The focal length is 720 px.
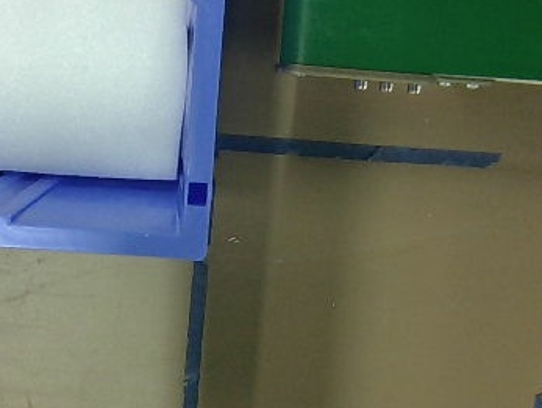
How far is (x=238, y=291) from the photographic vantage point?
18.30 inches

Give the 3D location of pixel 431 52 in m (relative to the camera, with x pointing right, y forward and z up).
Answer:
(0.082, 0.381, 0.077)

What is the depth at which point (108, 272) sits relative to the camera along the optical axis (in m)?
0.454

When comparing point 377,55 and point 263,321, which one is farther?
point 263,321

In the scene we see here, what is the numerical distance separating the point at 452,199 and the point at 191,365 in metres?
0.199

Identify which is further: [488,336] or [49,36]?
[488,336]

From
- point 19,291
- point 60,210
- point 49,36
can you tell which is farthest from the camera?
point 19,291

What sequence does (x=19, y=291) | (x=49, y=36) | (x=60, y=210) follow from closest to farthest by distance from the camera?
(x=60, y=210), (x=49, y=36), (x=19, y=291)

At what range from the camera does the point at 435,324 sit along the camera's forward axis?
48.3 cm

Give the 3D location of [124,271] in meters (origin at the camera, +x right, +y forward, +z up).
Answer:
(-0.094, 0.455, -0.043)

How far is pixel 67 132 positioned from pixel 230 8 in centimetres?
12.2

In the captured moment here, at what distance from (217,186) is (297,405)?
157 mm

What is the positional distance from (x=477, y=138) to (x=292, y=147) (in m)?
0.116

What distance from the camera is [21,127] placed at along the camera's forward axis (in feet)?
1.312

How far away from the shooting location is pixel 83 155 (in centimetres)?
40.6

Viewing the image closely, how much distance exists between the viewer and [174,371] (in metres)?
0.469

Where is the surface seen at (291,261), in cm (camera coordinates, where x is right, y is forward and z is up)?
(1.3, 46.6, -3.7)

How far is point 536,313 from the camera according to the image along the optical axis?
48.9 centimetres

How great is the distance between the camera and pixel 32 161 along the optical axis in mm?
403

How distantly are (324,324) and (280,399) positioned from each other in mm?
59

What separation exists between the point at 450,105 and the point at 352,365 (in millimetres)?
178

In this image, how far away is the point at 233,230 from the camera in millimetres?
458
